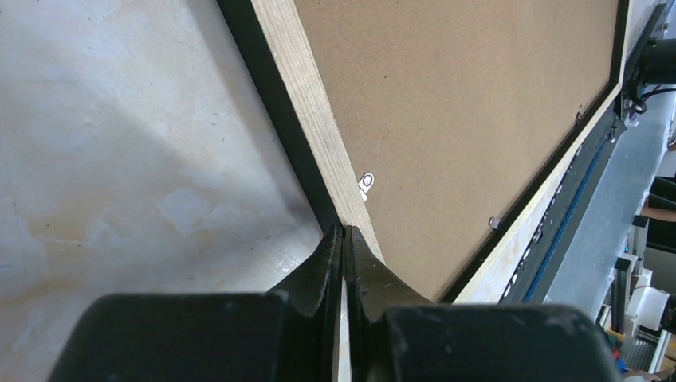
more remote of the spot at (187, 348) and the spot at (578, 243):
the spot at (578, 243)
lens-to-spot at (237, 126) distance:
5.0 inches
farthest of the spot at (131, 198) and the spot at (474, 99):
the spot at (474, 99)
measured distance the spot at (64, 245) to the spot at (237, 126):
2.5 inches
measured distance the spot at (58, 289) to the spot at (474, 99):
9.0 inches
